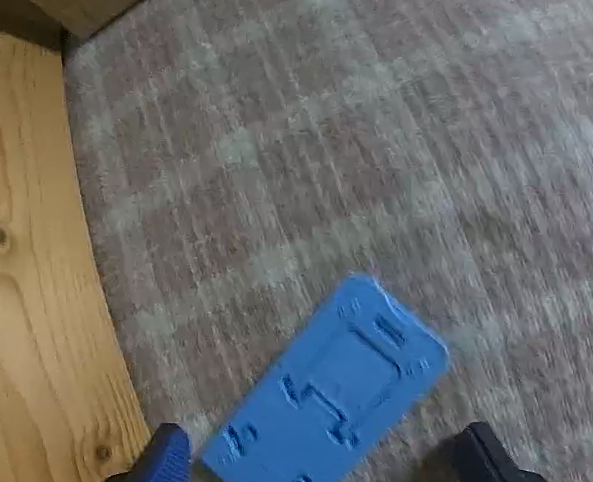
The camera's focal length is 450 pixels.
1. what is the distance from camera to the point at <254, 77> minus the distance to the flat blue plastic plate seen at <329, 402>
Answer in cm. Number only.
2.0
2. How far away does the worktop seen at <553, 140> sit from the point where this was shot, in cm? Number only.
10.4
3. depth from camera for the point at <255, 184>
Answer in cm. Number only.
12.8
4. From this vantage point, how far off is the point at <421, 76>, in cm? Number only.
11.7
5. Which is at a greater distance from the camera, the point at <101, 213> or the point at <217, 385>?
point at <101, 213>
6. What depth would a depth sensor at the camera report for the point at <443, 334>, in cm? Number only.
10.9
